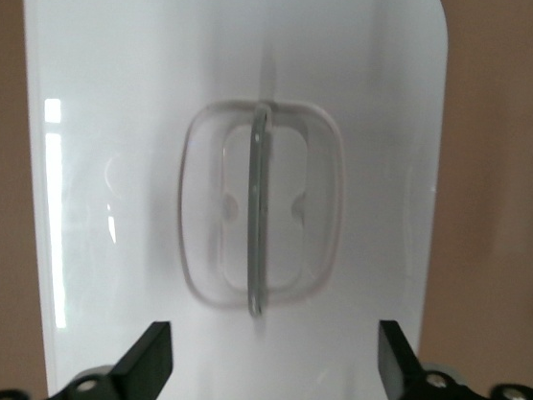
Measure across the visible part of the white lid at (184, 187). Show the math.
Physical size ~ 24.7 cm
Endpoints: (33, 187), (435, 187)
Size in the image = 435 - 33 = 402 px
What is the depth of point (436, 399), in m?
0.10
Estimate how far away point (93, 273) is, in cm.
20.7
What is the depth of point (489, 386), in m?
0.49
